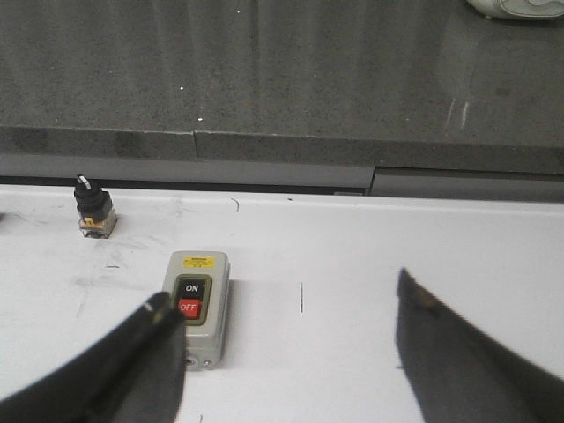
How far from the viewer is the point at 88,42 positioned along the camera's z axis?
69.3 cm

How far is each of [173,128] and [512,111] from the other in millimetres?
430

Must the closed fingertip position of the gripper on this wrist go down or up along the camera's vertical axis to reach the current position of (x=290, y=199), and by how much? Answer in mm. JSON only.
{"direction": "up", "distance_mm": 34}

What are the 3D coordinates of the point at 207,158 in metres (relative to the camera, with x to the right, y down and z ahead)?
(-0.088, -0.053, 0.531)

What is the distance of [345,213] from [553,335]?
9.75 inches

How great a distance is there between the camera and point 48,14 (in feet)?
2.569

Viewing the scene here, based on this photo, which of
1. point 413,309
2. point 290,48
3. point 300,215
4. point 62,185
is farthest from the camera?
point 290,48

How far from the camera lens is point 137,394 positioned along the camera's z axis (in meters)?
0.085

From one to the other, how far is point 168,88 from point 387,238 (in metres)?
0.346

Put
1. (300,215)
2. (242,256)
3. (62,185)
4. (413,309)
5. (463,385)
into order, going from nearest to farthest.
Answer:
(463,385), (413,309), (242,256), (300,215), (62,185)

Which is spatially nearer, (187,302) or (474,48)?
(187,302)

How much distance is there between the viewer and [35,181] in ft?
1.923

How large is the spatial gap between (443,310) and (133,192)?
524mm

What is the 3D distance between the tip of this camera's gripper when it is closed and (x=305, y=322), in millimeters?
324

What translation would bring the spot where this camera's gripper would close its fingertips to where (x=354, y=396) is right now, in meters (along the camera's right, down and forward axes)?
(0.061, 0.135, 0.257)

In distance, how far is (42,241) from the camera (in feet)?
1.631

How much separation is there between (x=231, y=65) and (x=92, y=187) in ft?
0.945

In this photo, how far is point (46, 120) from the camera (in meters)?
0.516

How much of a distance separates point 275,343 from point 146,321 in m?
0.334

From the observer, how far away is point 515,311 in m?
0.444

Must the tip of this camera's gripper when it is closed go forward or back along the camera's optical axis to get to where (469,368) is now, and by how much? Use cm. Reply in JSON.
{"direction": "back", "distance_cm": 4.1}

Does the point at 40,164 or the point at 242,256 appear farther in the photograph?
the point at 40,164

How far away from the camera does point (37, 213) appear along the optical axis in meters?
0.531

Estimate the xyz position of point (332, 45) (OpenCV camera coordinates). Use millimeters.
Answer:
(87, -256, 717)

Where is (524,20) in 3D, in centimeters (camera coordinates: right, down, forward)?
(46.1, -33.9, 82.2)

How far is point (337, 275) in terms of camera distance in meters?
0.473

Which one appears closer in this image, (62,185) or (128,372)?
(128,372)
